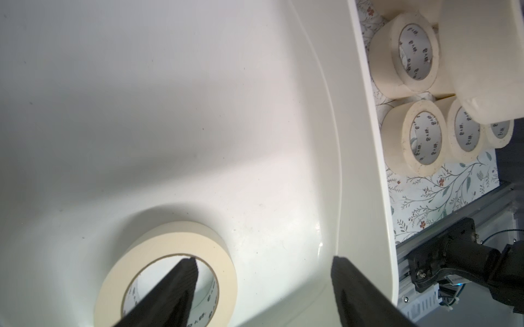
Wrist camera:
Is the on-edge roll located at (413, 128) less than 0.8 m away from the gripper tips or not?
yep
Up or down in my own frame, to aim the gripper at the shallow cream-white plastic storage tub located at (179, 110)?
up
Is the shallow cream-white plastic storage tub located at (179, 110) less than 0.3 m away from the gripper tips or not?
yep
